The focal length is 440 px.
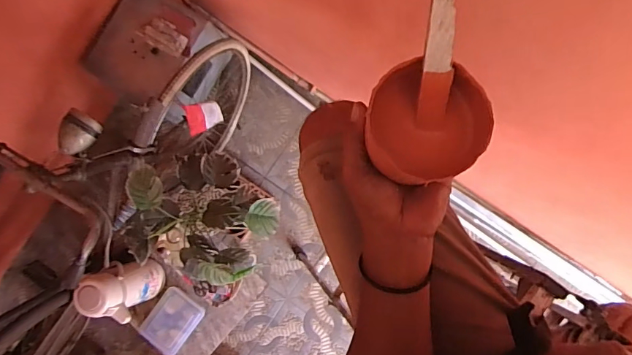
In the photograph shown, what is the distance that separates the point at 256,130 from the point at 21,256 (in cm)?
133.2

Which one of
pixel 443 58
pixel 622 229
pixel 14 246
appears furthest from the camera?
pixel 14 246

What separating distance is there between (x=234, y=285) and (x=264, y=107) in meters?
0.841

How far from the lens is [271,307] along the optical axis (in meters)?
1.966

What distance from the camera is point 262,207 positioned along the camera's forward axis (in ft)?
4.249

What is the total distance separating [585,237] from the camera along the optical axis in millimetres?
1629

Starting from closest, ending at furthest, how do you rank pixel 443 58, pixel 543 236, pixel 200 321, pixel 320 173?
pixel 443 58 < pixel 320 173 < pixel 200 321 < pixel 543 236

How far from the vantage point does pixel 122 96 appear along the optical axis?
1.772 meters

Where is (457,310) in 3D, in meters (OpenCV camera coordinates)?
(0.164, 0.154, 0.504)

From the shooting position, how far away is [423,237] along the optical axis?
40.9 centimetres

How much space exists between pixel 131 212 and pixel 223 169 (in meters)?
0.588

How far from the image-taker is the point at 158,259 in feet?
5.531

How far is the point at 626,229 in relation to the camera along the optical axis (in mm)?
1372

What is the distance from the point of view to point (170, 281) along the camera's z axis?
1.728 meters

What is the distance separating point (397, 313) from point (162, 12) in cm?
165.1

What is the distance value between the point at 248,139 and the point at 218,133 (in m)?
0.156

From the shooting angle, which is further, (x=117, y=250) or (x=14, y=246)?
(x=14, y=246)

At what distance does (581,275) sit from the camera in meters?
1.874

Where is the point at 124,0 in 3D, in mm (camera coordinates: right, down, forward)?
(-739, -681, 1705)

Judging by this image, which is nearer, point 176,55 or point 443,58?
point 443,58

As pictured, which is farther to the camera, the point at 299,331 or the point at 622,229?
the point at 299,331

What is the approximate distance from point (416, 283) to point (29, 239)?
2.215m

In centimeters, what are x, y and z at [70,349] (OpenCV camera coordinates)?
(-106.4, 74.5, 183.1)
